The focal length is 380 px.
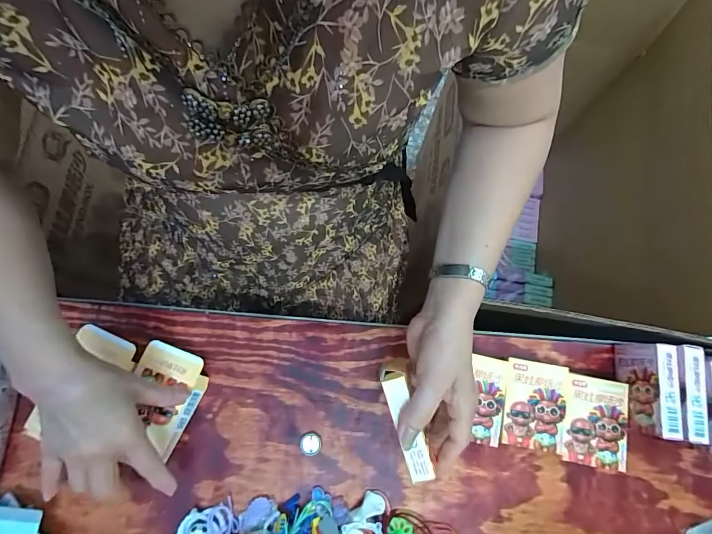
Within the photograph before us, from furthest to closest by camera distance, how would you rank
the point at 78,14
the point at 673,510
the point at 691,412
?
the point at 673,510 > the point at 691,412 > the point at 78,14

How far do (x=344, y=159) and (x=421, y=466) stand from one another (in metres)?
0.26

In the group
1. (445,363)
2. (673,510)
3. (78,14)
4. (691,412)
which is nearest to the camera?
(78,14)

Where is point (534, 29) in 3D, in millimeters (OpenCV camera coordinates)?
(112, -149, 240)

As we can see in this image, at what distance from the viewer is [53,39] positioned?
0.20m

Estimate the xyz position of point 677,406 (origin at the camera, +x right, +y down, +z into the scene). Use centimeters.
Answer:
(32.1, 14.0, 38.2)

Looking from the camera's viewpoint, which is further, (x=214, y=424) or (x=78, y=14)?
(x=214, y=424)

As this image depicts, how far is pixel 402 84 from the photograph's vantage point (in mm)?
224

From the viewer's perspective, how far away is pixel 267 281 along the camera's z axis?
48.8cm

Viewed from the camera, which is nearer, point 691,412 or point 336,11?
point 336,11

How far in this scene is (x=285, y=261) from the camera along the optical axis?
445 millimetres

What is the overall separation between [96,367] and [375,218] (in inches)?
12.93

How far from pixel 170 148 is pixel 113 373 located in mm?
233

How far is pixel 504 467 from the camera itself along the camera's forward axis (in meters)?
0.43

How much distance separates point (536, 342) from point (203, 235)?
0.40 metres

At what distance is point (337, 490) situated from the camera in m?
0.42

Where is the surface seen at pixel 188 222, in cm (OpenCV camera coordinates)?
(-17.6, -4.7, 40.3)

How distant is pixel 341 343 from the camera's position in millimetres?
450

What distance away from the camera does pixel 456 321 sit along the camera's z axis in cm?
33.2

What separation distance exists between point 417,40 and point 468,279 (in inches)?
7.72

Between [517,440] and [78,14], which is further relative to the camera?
[517,440]

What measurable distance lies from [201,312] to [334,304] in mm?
162

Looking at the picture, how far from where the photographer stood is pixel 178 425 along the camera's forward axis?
41.6 centimetres
